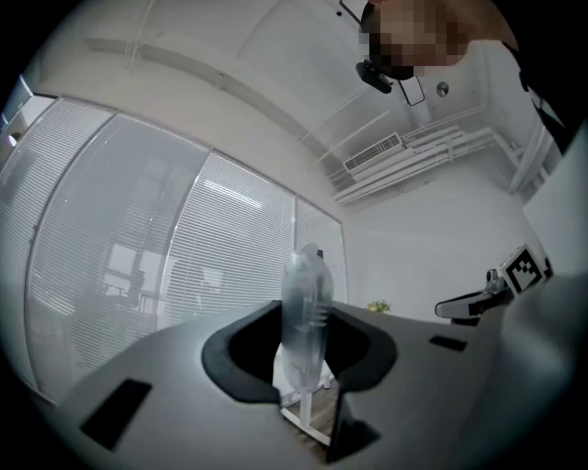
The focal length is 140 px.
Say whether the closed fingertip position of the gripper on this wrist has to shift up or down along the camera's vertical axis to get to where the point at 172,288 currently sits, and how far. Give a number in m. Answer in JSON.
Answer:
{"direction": "down", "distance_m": 0.264}

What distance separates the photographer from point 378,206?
2.204 m

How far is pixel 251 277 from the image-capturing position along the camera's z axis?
40.64 inches

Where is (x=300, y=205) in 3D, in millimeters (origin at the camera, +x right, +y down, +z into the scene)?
(72, -383, 1677)

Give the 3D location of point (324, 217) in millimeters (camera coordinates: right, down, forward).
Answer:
(437, -281, 1998)

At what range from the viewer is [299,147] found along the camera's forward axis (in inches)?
78.29

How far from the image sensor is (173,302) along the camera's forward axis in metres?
0.623

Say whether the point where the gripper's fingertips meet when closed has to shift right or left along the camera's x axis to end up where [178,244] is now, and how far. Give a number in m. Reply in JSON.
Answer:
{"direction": "left", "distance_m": 0.749}

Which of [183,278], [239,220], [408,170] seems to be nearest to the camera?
[183,278]

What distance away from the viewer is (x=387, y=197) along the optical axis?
2.118 m

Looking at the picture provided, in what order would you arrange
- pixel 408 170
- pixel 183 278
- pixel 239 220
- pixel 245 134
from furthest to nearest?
pixel 408 170 → pixel 245 134 → pixel 239 220 → pixel 183 278

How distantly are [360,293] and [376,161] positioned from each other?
203.6cm

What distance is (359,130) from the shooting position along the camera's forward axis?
1.398 m

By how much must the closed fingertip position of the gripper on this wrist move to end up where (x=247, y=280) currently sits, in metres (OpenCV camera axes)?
(-0.371, 0.287, 0.894)

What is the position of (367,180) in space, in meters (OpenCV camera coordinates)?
(1.108, -0.862, 1.911)

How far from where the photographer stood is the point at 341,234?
2224mm

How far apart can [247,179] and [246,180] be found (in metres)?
0.017

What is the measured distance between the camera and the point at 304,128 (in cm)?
182.5

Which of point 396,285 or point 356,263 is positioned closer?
point 396,285

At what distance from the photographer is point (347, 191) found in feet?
7.045

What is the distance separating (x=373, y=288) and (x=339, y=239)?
94.4cm

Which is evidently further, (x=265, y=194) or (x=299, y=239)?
(x=299, y=239)

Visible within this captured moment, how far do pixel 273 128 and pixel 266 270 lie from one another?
190.7cm

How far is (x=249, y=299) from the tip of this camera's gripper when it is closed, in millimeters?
1028

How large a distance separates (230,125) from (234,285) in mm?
1589

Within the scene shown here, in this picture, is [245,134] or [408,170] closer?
[245,134]

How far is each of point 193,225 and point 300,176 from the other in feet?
4.767
